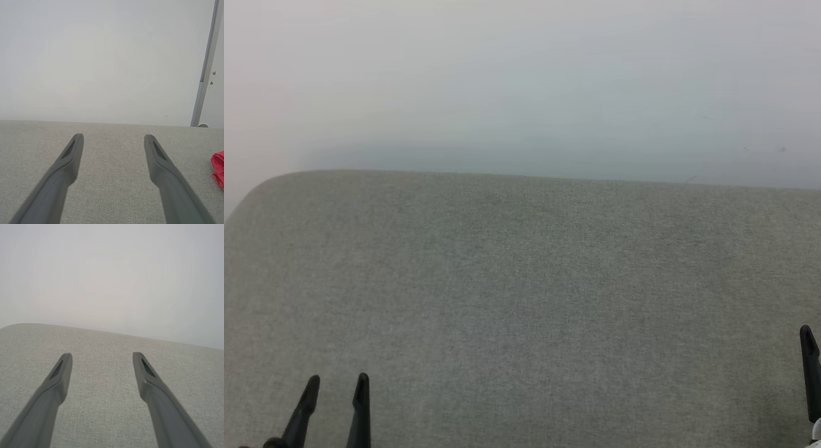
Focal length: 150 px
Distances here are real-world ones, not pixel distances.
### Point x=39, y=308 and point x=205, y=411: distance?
It's about 67.5 cm.

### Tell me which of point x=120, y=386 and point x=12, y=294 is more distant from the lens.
My answer is point x=12, y=294.

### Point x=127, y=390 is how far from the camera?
Looks like 28.8 cm.

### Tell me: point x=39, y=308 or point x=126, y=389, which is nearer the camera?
Going with point x=126, y=389.

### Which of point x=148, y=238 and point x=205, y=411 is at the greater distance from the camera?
Point x=148, y=238 is deeper.

